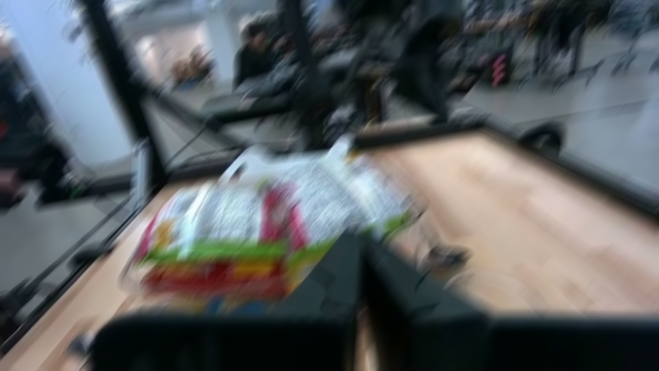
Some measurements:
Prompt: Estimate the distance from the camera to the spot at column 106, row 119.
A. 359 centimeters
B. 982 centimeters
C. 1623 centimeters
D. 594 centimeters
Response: A

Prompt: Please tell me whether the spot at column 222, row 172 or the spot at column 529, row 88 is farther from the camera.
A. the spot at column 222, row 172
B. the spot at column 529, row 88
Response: B

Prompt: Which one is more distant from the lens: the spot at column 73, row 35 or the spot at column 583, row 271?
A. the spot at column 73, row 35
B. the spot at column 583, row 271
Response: A

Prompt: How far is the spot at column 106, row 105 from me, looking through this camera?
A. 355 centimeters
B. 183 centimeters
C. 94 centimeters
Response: A

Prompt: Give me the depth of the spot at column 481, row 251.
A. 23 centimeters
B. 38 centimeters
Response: B

